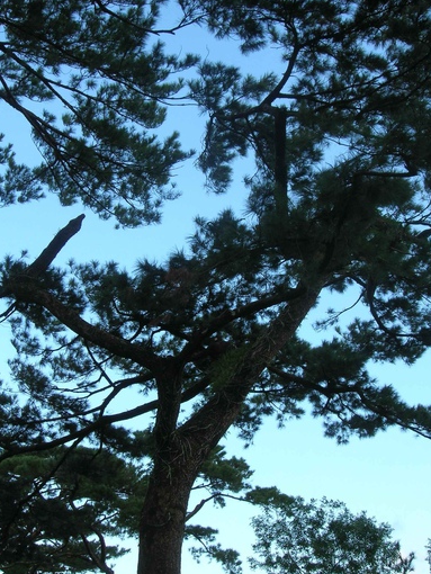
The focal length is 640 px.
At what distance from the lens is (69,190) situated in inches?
200

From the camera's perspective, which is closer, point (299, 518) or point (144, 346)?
point (144, 346)

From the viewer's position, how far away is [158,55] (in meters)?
4.56

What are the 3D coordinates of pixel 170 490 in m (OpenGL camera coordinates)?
(-0.24, -1.08, -3.40)

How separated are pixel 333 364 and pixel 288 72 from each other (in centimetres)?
202

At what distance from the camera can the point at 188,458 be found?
3483 mm

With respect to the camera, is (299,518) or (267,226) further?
(299,518)

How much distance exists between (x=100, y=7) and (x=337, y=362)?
283 cm

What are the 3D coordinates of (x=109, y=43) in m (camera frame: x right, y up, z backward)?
(-0.74, 1.70, -4.44)

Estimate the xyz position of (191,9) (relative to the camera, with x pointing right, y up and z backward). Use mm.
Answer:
(-153, 1799, -4127)

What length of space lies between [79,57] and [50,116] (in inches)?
24.4

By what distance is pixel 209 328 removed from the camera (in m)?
3.78

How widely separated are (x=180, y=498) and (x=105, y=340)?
1087mm

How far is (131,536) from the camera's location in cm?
925

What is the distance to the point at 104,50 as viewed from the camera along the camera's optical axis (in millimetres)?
4416

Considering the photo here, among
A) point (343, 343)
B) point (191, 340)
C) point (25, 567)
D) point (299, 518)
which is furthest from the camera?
point (299, 518)

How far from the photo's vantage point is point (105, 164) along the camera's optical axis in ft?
15.7

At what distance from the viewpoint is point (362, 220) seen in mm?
3217

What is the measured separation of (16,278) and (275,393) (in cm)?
215

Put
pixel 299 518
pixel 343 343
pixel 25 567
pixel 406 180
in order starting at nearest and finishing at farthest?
pixel 406 180 → pixel 343 343 → pixel 25 567 → pixel 299 518

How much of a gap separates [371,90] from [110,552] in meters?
8.45

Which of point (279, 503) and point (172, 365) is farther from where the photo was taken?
point (279, 503)

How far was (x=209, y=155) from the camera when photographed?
4987 millimetres
